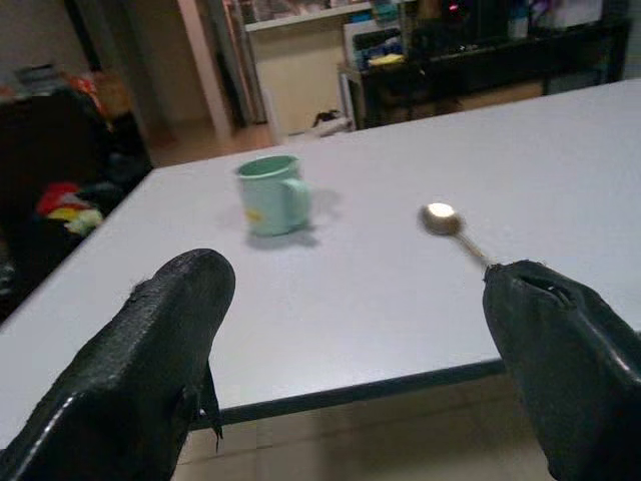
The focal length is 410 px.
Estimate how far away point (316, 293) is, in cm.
36.2
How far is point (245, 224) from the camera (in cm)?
51.0
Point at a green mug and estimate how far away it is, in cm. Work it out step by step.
Pixel: (272, 193)
Edge pixels: (242, 204), (306, 188)
Span in the image = √((306 − 242)² + (204 − 188)²) = 66 px
True span ≈ 7.2 cm
Distance from the camera = focal length × true span / span in the image = 410 × 7.2 / 66 = 44.7 cm
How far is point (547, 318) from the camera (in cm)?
7.5
